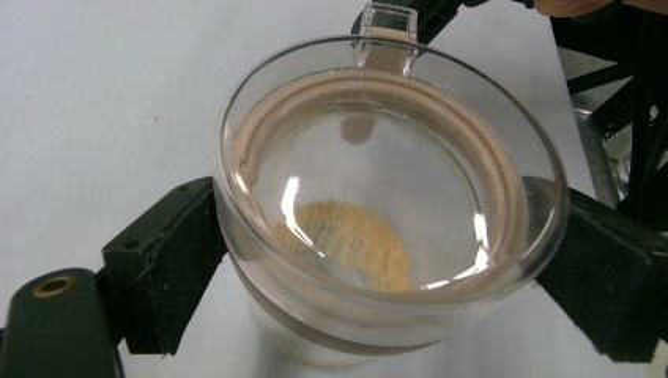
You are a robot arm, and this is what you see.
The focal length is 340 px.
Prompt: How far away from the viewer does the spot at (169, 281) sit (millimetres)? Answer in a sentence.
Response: The spot at (169, 281) appears at a camera distance of 71 mm.

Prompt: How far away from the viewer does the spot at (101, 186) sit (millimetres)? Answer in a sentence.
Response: The spot at (101, 186) appears at a camera distance of 176 mm.

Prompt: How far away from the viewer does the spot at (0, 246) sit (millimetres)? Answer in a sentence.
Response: The spot at (0, 246) appears at a camera distance of 155 mm.

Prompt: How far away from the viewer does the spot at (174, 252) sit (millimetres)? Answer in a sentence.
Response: The spot at (174, 252) appears at a camera distance of 72 mm.

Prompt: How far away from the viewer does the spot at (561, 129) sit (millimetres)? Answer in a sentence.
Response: The spot at (561, 129) appears at a camera distance of 239 mm.

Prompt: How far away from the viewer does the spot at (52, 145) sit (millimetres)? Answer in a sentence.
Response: The spot at (52, 145) appears at a camera distance of 183 mm.

